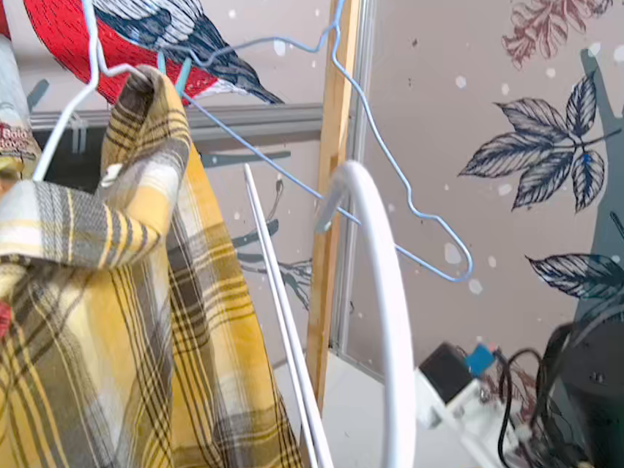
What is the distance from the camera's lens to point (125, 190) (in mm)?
280

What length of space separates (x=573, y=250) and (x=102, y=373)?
0.604 m

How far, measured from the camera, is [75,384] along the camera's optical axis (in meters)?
0.261

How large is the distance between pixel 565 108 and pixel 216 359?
0.522 m

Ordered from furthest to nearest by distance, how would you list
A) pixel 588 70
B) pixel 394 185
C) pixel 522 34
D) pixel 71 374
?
pixel 394 185 → pixel 522 34 → pixel 588 70 → pixel 71 374

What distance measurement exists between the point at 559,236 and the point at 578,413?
0.501 m

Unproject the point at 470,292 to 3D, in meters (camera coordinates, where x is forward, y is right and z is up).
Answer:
(0.777, 0.259, -0.089)

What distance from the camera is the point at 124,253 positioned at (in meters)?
0.246

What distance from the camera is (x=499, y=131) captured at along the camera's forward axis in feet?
2.271

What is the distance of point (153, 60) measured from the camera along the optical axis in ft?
2.095

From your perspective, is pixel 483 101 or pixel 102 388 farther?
pixel 483 101

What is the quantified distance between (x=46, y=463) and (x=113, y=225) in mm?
121

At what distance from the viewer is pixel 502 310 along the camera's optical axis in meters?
0.744

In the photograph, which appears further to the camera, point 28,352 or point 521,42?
point 521,42

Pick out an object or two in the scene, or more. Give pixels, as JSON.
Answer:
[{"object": "white hanger", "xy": [399, 368]}]

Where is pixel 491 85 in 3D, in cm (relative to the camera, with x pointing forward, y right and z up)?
(69.0, 25.7, 19.7)

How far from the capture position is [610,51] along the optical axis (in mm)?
579

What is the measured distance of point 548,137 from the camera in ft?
2.123
